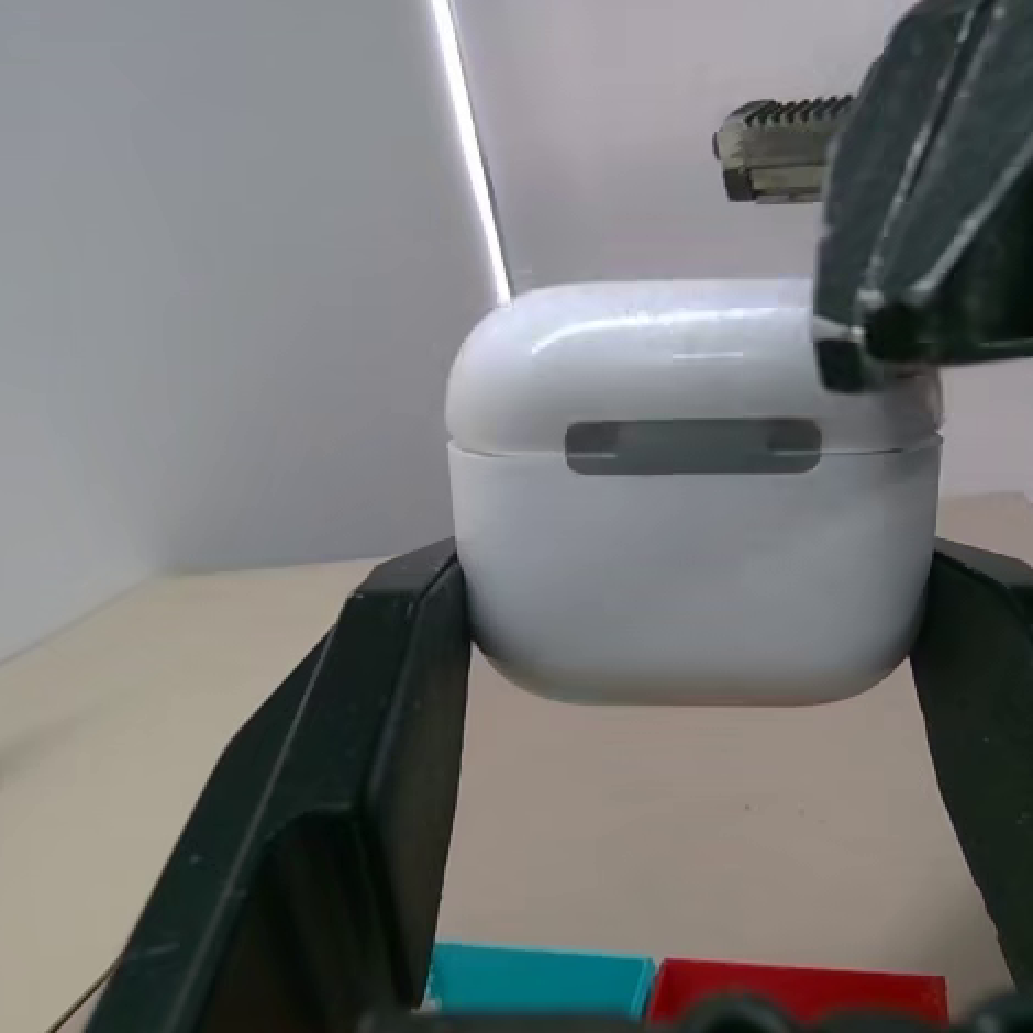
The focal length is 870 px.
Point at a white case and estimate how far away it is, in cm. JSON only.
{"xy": [689, 495], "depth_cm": 7.9}
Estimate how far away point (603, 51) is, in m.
0.876
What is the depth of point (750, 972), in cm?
21.8
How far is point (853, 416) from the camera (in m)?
0.075
